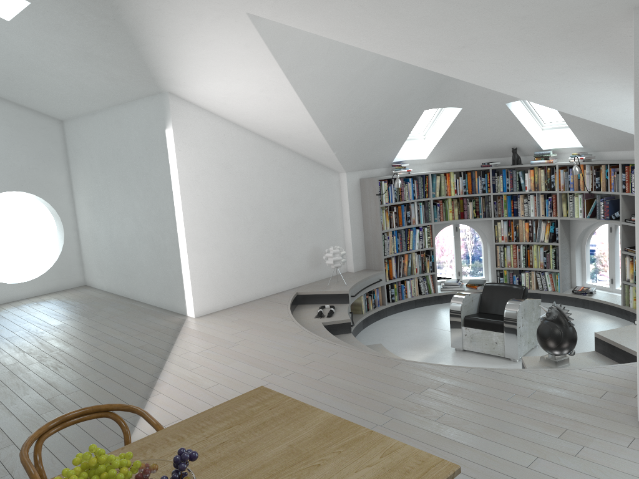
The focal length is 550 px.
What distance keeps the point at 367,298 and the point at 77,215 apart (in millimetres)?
4753

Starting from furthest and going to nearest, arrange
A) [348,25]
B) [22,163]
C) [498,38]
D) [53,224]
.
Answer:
[53,224] → [22,163] → [348,25] → [498,38]

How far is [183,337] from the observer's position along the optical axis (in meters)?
5.80

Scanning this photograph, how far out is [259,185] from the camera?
7071mm

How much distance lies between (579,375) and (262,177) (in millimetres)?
4359

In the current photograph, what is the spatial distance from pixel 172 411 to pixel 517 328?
383cm

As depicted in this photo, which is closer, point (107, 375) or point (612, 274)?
point (107, 375)

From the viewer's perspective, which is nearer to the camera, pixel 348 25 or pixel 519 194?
pixel 348 25

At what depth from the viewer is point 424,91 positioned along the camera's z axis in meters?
6.76

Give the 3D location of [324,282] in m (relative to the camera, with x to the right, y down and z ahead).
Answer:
(0.07, 0.83, 7.71)

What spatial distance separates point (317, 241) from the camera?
780 centimetres

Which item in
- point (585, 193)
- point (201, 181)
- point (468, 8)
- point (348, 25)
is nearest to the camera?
point (468, 8)

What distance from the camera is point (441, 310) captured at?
27.1ft

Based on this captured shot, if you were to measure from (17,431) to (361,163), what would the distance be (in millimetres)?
5370

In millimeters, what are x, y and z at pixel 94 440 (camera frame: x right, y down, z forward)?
(-1524, 1475, 3746)

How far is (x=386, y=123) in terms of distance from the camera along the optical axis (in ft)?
23.2

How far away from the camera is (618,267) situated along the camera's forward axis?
17.3m

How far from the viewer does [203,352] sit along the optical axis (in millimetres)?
5304

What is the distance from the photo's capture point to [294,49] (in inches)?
187

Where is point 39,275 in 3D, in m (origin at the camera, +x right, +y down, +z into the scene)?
(-4.27, 0.81, 8.44)

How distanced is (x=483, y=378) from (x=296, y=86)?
3.09 m

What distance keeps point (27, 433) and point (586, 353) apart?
15.0 feet

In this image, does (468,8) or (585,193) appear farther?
(585,193)
